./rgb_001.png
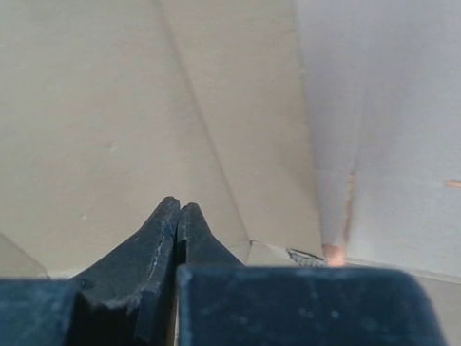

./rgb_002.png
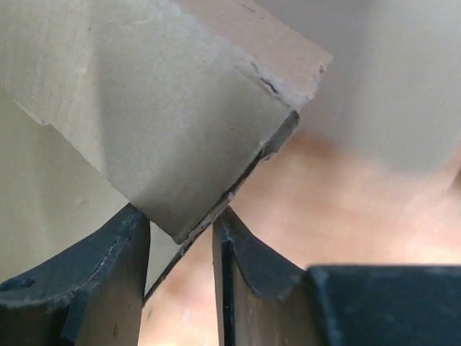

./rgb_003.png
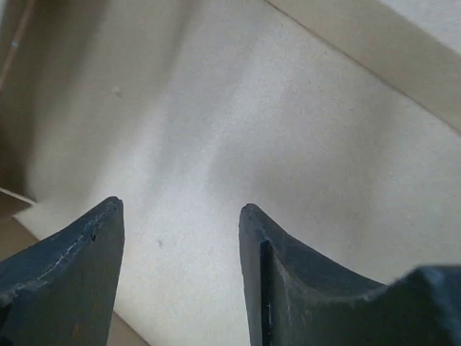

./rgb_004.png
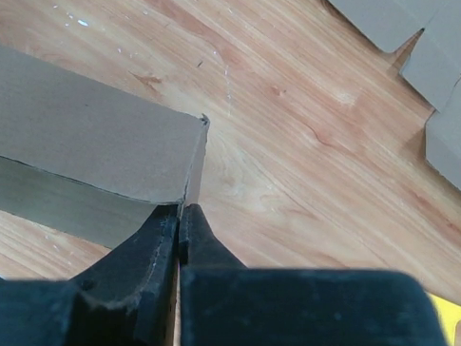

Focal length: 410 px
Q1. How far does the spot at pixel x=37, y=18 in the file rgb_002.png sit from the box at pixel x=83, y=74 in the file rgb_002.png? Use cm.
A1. about 2.2 cm

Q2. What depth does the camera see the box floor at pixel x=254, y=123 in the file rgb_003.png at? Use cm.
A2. about 17.8 cm

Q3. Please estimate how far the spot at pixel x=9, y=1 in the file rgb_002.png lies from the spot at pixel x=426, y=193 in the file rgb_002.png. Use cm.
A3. about 18.0 cm

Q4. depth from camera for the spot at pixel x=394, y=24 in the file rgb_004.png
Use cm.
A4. about 38.2 cm

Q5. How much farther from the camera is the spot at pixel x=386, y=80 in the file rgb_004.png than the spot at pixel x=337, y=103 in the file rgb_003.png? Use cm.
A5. 22.3 cm

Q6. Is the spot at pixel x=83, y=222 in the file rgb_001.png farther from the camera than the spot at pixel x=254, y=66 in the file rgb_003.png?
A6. yes

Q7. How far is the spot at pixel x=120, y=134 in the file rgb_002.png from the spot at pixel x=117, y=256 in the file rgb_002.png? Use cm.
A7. about 4.0 cm

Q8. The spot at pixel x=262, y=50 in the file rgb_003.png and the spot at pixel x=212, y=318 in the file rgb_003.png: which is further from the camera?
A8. the spot at pixel x=212, y=318 in the file rgb_003.png

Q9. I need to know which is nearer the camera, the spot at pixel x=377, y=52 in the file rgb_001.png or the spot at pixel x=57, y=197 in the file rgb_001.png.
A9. the spot at pixel x=57, y=197 in the file rgb_001.png

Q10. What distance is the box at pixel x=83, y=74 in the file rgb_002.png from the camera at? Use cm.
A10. about 11.6 cm

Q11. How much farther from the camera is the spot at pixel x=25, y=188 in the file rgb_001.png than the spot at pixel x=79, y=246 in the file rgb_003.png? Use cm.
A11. 17.9 cm

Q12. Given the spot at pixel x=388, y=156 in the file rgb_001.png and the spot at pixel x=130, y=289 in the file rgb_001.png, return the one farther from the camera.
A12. the spot at pixel x=388, y=156 in the file rgb_001.png

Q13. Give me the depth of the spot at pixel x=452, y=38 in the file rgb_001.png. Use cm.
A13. about 31.7 cm

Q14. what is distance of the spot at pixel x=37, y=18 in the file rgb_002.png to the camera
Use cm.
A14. about 11.6 cm

